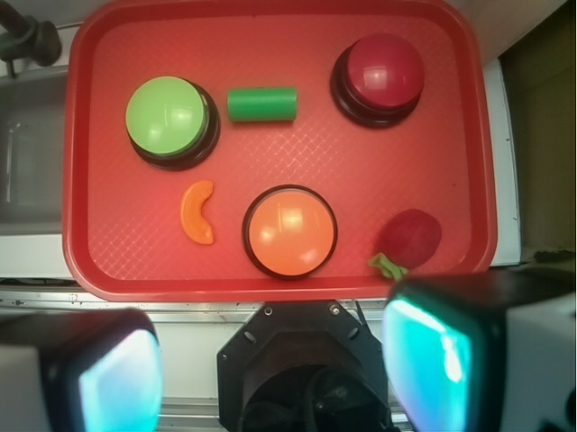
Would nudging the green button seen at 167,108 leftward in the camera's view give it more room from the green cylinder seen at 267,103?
yes
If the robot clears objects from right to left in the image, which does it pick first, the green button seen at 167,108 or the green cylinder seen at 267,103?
the green cylinder
